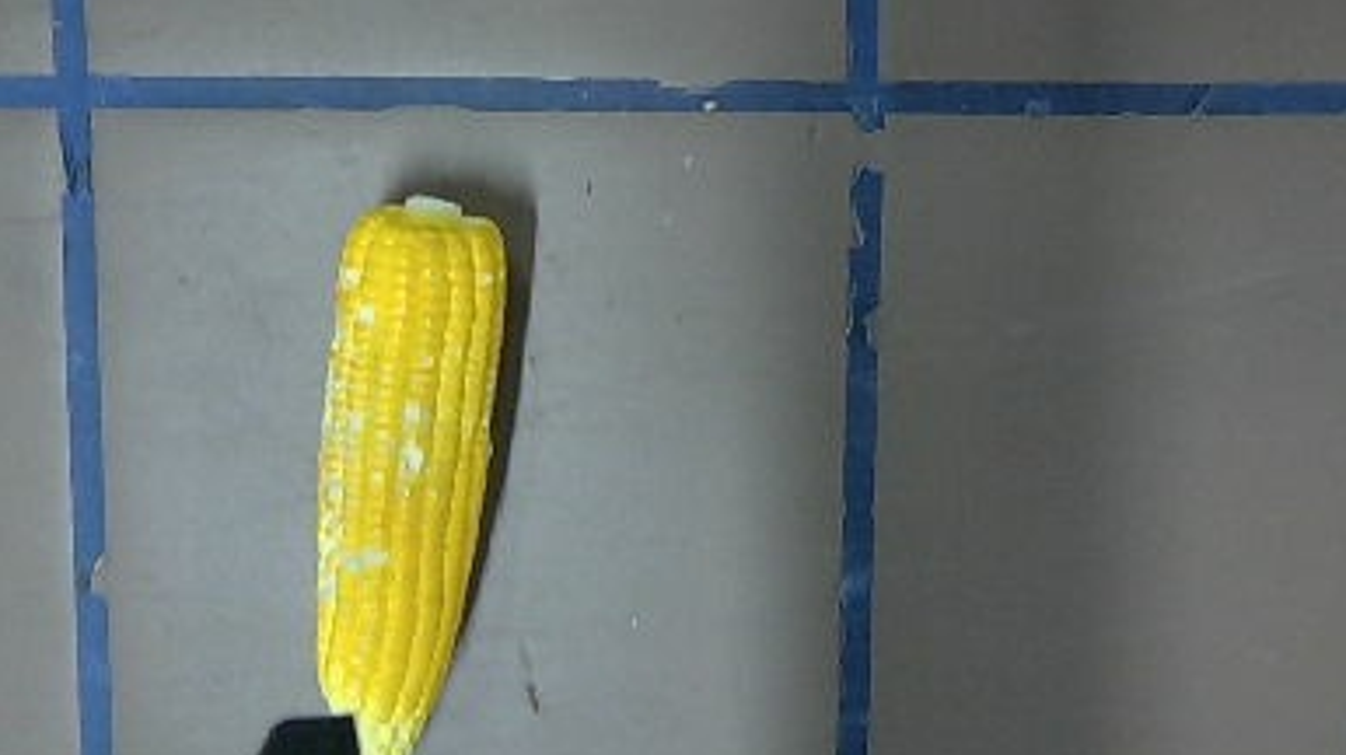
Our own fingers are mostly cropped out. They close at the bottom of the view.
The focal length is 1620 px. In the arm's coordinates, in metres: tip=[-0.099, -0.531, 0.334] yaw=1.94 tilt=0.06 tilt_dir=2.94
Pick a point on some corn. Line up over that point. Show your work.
Corn: at (424, 267)
Going straight down, the gripper lands at: (733, 285)
Error right in the image ≈ -0.087 m
Error up in the image ≈ 0.012 m
Image right, in the arm's axes = (cos(yaw), sin(yaw)) = (cos(1.94), sin(1.94)) = (-0.361, 0.933)
Image up, in the arm's axes = (-sin(yaw), cos(yaw)) = (-0.933, -0.361)
Move = error right × image right + error up × image up = -0.087 × (-0.361, 0.933) + 0.012 × (-0.933, -0.361) = (0.020, -0.086) m
New position = tip + move = (-0.099, -0.531) + (0.020, -0.086) = (-0.079, -0.617) m
Distance to move = √(0.020² + (-0.086)²) = 0.088 m
Lined up already (within 0.02 m)? 0.088 ≥ 0.02, so no
